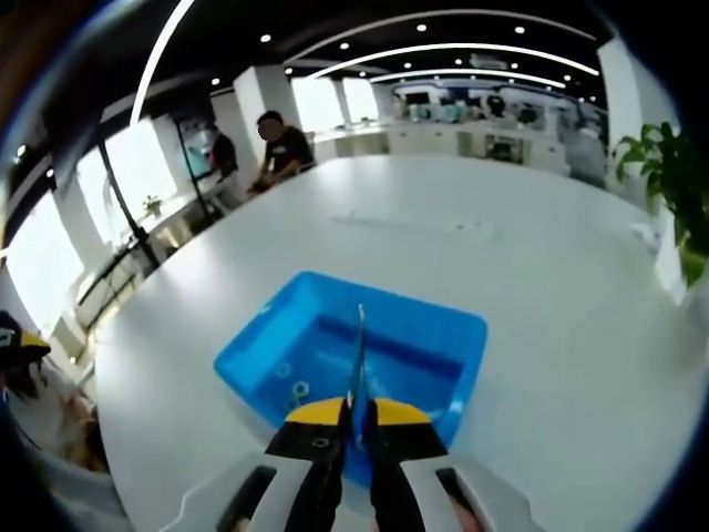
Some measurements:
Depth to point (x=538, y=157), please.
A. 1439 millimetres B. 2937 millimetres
A
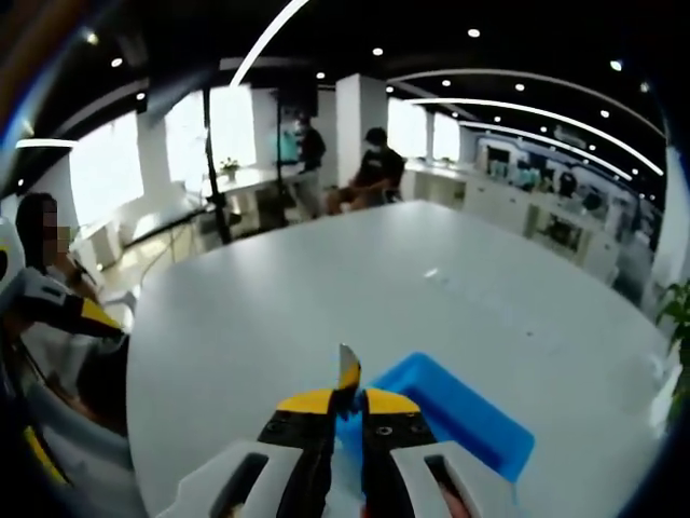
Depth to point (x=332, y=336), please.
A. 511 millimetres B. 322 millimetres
B
